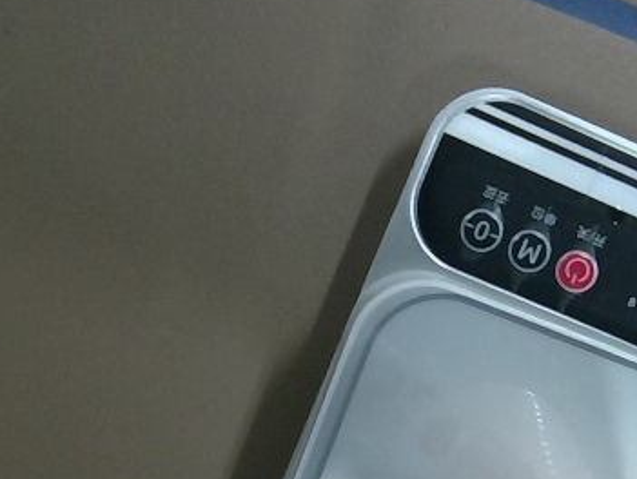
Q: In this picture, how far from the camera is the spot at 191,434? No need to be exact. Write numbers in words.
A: Twenty-five centimetres.
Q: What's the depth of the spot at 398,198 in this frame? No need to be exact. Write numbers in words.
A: Twenty-five centimetres.
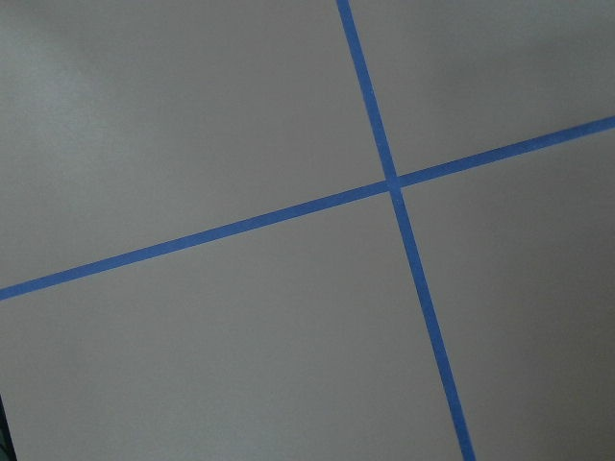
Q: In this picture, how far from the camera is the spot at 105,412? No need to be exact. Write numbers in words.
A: Forty-one centimetres.
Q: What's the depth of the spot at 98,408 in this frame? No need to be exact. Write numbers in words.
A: Forty-one centimetres.
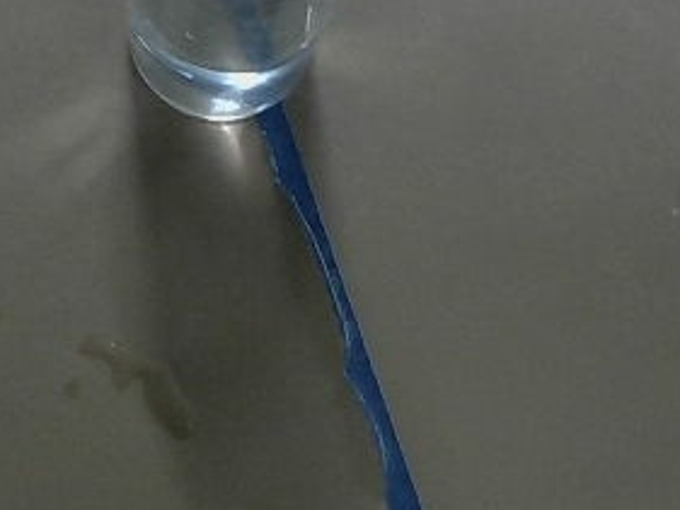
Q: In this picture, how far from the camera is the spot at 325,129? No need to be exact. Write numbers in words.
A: Thirty-six centimetres.
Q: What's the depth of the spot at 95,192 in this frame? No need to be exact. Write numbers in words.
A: Thirty-five centimetres.
